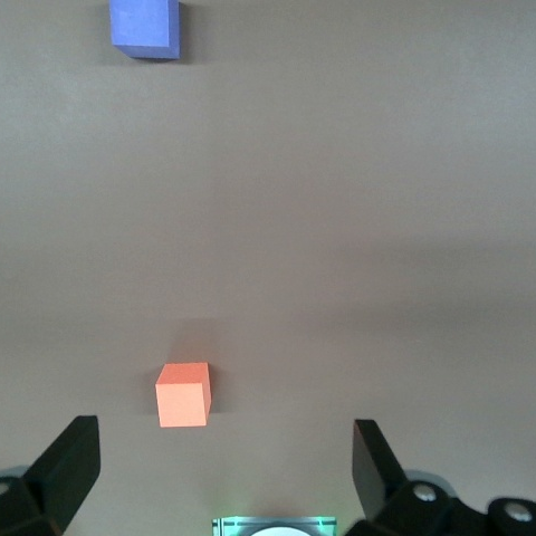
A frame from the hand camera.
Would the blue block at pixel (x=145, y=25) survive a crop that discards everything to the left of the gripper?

no

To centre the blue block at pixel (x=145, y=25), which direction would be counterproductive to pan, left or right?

right

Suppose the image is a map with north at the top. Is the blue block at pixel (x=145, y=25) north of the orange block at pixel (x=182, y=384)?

yes

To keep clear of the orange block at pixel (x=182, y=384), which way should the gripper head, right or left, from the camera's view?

right

